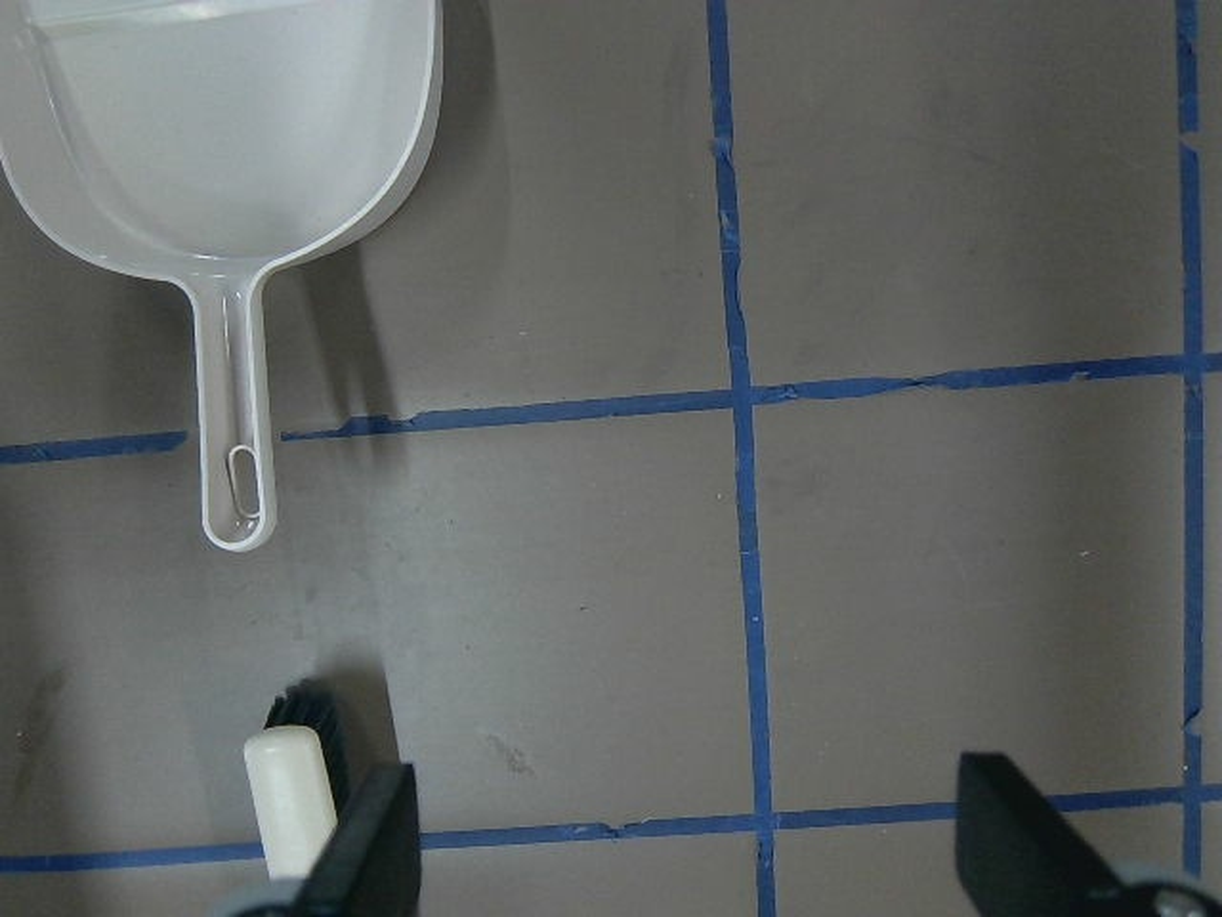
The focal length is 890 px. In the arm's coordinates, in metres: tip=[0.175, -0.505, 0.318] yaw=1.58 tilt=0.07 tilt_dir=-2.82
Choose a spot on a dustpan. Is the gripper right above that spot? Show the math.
Dustpan: pixel (228, 132)
Spot straight below the gripper: (655, 544)
Error right in the image ≈ -0.218 m
Error up in the image ≈ 0.224 m
Image right, in the arm's axes = (cos(yaw), sin(yaw)) = (cos(1.58), sin(1.58)) = (-0.009, 1.000)
Image up, in the arm's axes = (-sin(yaw), cos(yaw)) = (-1.000, -0.009)
Move = error right · image right + error up · image up = -0.218 · (-0.009, 1.000) + 0.224 · (-1.000, -0.009) = (-0.222, -0.220) m
Goal = tip + move = (0.175, -0.505) + (-0.222, -0.220) = (-0.047, -0.725) m
Distance to move = √((-0.222)² + (-0.220)²) = 0.313 m
Lined up (within 0.02 m)? 0.313 ≥ 0.02, so no
